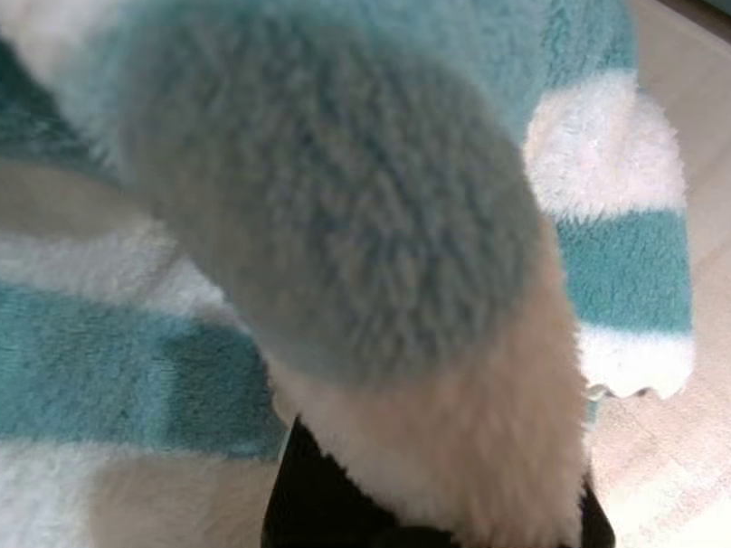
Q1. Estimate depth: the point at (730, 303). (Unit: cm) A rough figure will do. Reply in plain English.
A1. The picture puts the point at (730, 303) at a depth of 17 cm.

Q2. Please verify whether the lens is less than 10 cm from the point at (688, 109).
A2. Nope

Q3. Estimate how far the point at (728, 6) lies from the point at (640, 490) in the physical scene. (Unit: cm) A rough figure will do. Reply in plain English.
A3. A string stretched from the point at (640, 490) to the point at (728, 6) would measure 16 cm.

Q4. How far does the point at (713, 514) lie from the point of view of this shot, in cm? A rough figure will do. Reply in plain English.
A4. The point at (713, 514) lies at roughly 15 cm from the camera.

